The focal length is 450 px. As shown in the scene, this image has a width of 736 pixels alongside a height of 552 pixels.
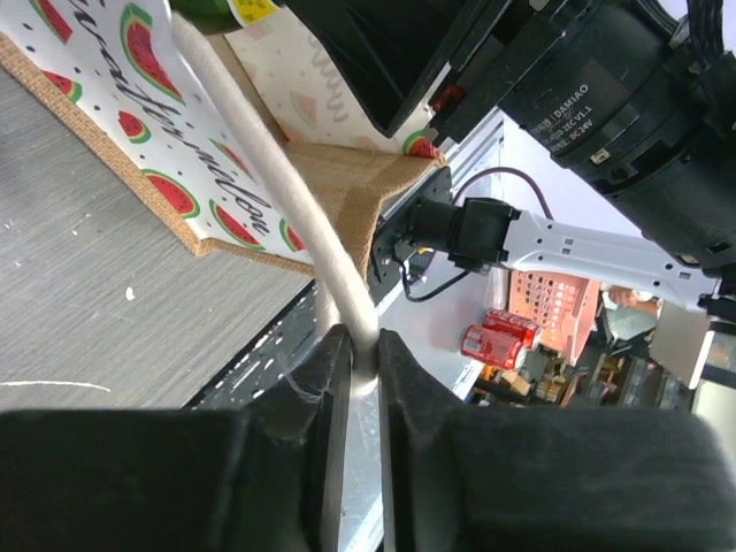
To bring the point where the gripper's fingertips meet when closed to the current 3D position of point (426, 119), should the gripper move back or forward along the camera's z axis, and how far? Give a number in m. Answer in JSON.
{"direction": "forward", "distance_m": 0.141}

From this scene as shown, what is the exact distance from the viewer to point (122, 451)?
0.03m

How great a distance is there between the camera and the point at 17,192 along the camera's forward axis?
24.8 centimetres

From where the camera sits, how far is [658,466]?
32 millimetres

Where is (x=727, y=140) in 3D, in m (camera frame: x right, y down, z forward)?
(0.124, -0.047, 0.153)

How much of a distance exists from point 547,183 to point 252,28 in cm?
65.4

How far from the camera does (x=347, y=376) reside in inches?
5.02

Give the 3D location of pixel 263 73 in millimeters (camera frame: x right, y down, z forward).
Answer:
(-77, -152, 331)

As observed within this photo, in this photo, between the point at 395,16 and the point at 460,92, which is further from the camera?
the point at 460,92

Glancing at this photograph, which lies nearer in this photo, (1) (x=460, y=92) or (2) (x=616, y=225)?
(1) (x=460, y=92)

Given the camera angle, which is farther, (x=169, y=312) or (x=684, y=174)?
(x=169, y=312)

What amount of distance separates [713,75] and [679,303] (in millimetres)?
316

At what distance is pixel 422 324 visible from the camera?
0.73 m

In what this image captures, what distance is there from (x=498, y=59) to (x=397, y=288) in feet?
1.60

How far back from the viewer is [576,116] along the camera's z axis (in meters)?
0.16

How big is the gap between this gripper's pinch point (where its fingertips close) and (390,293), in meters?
0.47

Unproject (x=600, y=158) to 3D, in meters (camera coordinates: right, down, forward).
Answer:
(0.087, -0.045, 0.166)

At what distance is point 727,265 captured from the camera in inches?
7.11

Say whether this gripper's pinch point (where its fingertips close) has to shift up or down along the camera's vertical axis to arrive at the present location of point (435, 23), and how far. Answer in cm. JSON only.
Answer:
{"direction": "up", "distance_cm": 10.4}

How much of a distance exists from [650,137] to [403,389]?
134 mm

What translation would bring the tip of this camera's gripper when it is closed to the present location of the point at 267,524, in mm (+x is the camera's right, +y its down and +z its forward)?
(-9, 9, -102)

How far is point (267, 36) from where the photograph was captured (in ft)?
0.98

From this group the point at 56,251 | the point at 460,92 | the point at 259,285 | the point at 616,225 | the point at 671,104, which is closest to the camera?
the point at 671,104

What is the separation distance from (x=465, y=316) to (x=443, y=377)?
12.6 cm

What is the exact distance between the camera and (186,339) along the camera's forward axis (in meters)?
0.37

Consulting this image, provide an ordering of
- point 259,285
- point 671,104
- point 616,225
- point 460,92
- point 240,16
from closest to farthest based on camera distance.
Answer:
point 671,104, point 460,92, point 240,16, point 259,285, point 616,225

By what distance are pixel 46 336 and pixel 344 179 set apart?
21.3 centimetres
